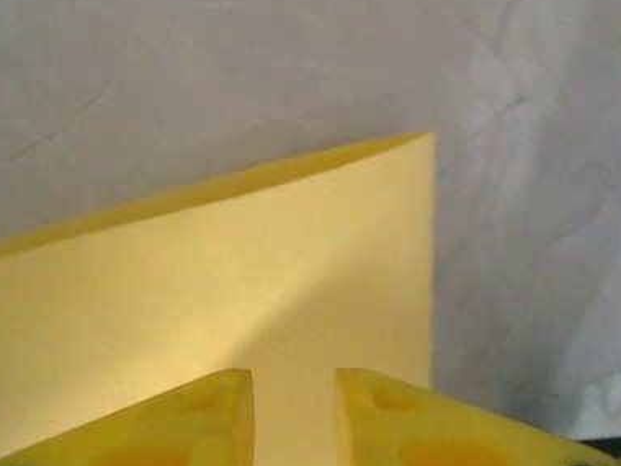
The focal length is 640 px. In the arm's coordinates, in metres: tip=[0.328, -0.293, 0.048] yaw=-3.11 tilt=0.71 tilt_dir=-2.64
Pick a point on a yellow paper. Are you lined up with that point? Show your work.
Yellow paper: at (285, 272)
Where the gripper would land, going straight down: (198, 339)
Offset right in the picture ≈ 0.018 m
Offset up in the picture ≈ 0.008 m
Picture right, in the arm's axes = (cos(yaw), sin(yaw)) = (cos(-3.11), sin(-3.11)) = (-1.000, -0.032)
Picture up, in the arm's axes = (-sin(yaw), cos(yaw)) = (0.032, -1.000)
Move = offset right × picture right + offset up × picture up = 0.018 × (-1.000, -0.032) + 0.008 × (0.032, -1.000) = (-0.018, -0.009) m
Goal = tip + move = (0.328, -0.293) + (-0.018, -0.009) = (0.310, -0.302) m
Length of the move = √((-0.018)² + (-0.009)²) = 0.02012 m
Lined up (within 0.02 m)? 0.02012 ≥ 0.02, so no
